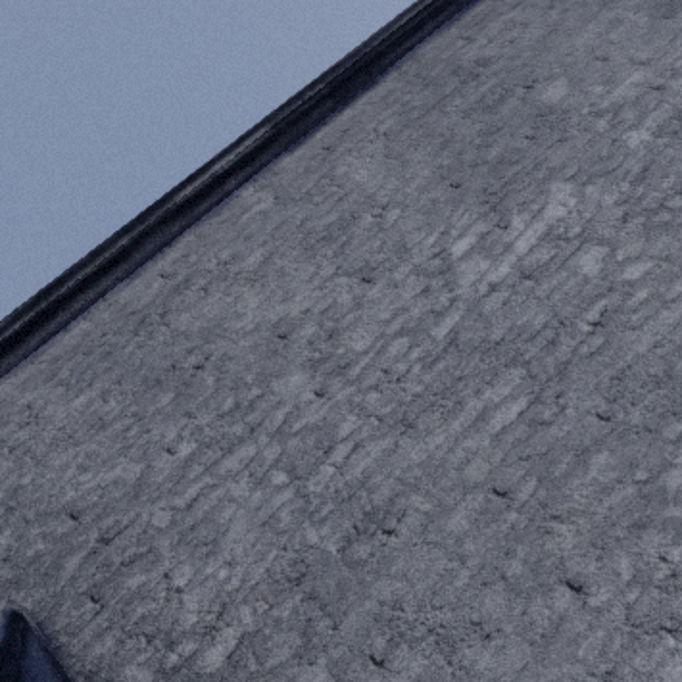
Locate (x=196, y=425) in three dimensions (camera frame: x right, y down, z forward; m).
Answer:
(-0.85, 0.50, 3.50)

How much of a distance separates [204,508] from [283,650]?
2.85 feet

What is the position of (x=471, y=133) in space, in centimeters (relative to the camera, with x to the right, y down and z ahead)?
(90, -145, 476)

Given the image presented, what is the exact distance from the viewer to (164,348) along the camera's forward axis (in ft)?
12.9

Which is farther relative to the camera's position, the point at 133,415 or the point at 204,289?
the point at 204,289

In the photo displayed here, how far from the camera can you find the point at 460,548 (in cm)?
281

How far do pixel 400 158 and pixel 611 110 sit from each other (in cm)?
144

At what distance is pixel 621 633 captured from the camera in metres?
2.49

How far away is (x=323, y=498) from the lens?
308cm

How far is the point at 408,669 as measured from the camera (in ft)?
8.20

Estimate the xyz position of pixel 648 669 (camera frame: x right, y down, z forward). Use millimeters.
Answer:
(1209, 1308, 2393)

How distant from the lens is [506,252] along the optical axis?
3.96 metres

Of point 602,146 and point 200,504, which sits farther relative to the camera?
point 602,146

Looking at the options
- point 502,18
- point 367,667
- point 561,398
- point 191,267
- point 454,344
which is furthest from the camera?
point 502,18

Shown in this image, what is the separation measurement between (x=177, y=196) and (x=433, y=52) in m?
2.51

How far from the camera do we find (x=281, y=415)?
11.3 ft

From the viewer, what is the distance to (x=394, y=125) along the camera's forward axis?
500cm

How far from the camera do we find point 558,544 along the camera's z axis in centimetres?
276

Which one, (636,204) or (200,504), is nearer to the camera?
(200,504)

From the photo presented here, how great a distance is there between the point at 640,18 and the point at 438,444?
4.01 m

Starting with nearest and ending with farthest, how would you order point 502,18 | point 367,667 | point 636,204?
point 367,667 → point 636,204 → point 502,18

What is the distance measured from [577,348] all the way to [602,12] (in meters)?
3.35

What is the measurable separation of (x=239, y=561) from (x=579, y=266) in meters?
2.56
